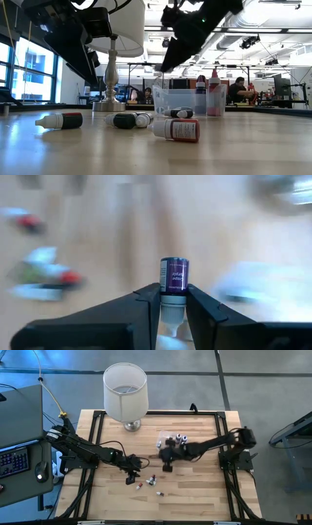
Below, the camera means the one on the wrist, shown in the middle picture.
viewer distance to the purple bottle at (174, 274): 9.3 centimeters
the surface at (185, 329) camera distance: 18.9 centimeters
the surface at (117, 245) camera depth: 21.5 centimeters
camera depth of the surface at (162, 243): 22.6 centimeters
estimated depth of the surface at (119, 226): 22.5 centimeters
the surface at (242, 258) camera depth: 23.9 centimeters
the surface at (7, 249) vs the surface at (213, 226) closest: The surface at (7, 249)
